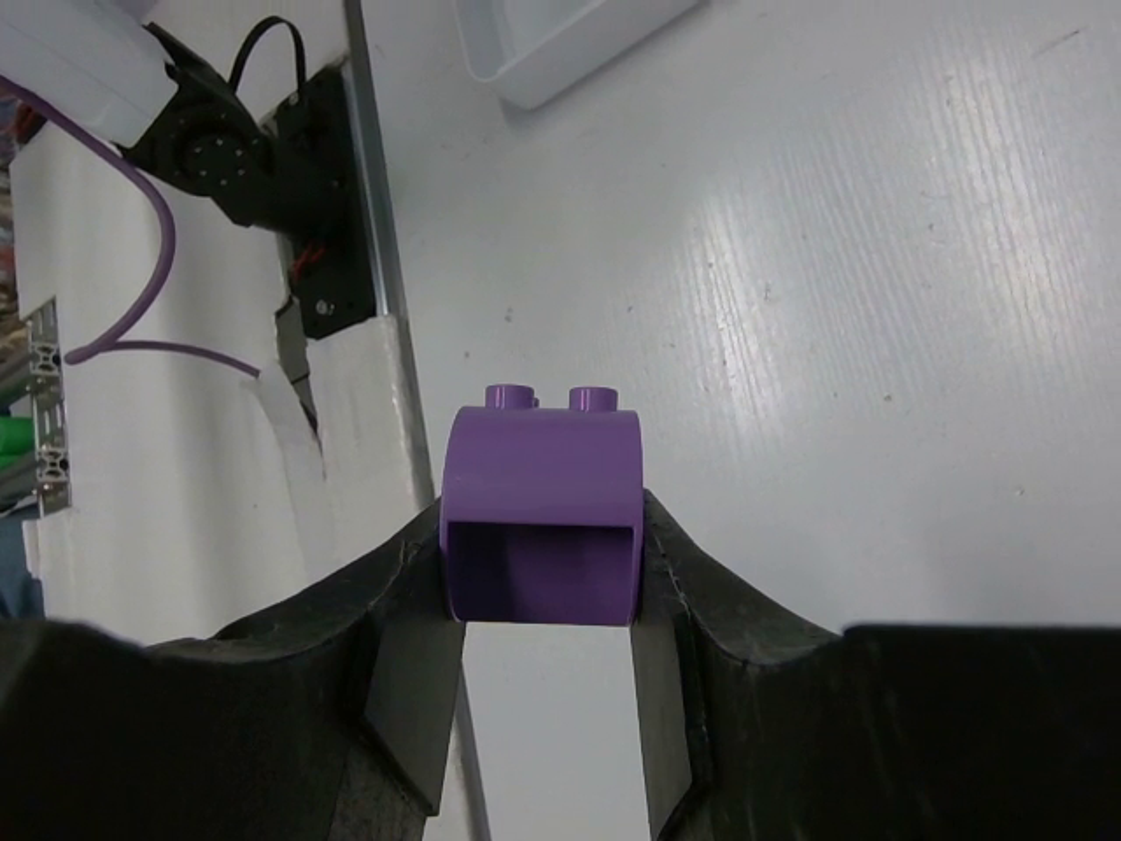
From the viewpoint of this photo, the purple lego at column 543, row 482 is 10.6 cm away.
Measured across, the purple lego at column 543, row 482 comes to 3.1 cm.
